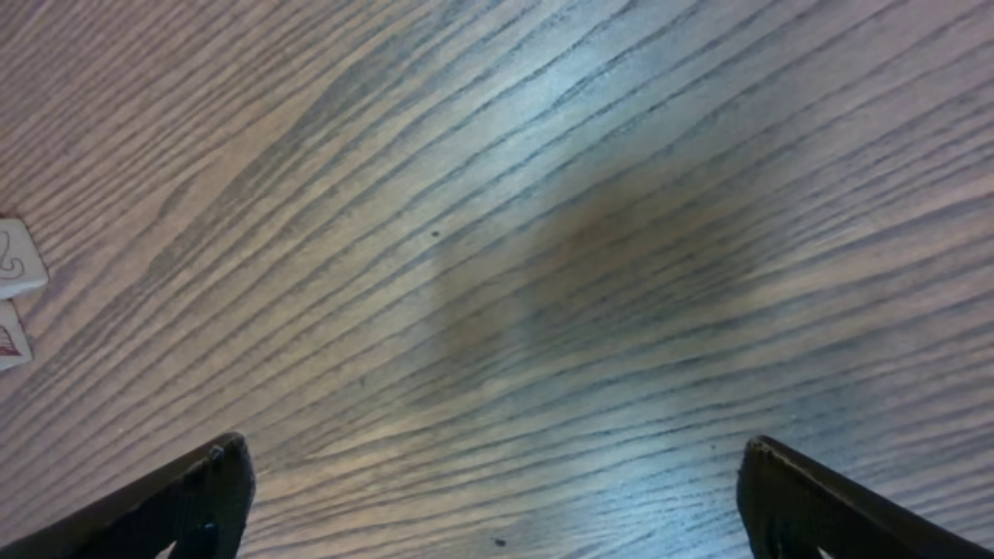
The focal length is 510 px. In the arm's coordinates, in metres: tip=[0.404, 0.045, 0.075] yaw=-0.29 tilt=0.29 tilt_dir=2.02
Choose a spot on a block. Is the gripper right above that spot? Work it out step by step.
Block: at (33, 274)
Going straight down, the gripper lands at: (540, 329)
Offset right in the image ≈ -0.217 m
Offset up in the image ≈ 0.009 m
Image right, in the arm's axes = (cos(yaw), sin(yaw)) = (cos(-0.29), sin(-0.29)) = (0.958, -0.286)
Image up, in the arm's axes = (-sin(yaw), cos(yaw)) = (0.286, 0.958)
Move = offset right × image right + offset up × image up = -0.217 × (0.958, -0.286) + 0.009 × (0.286, 0.958) = (-0.205, 0.071) m
Target = tip + move = (0.404, 0.045) + (-0.205, 0.071) = (0.199, 0.116) m
Length of the move = √((-0.205)² + 0.071²) = 0.217 m
Lined up (within 0.02 m)? 0.217 ≥ 0.02, so no
